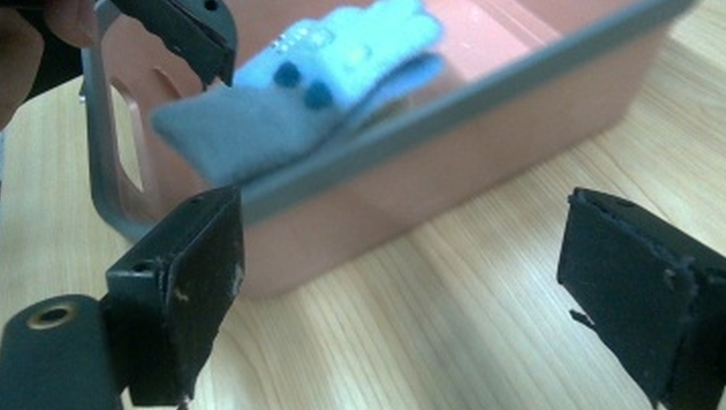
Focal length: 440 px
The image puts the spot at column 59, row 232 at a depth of 276 mm.
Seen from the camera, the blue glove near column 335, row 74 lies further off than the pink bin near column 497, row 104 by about 40 mm.
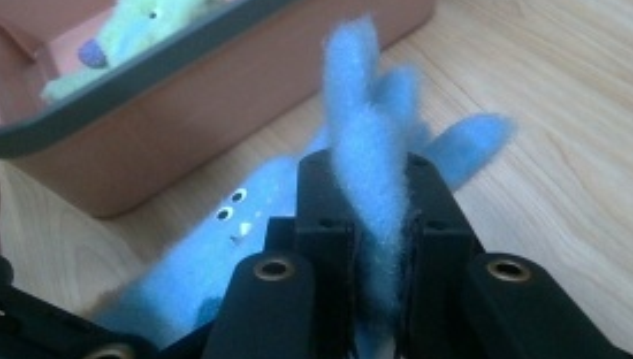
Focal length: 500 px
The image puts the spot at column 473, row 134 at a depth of 127 mm.
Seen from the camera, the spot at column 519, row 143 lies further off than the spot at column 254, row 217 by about 135 mm.
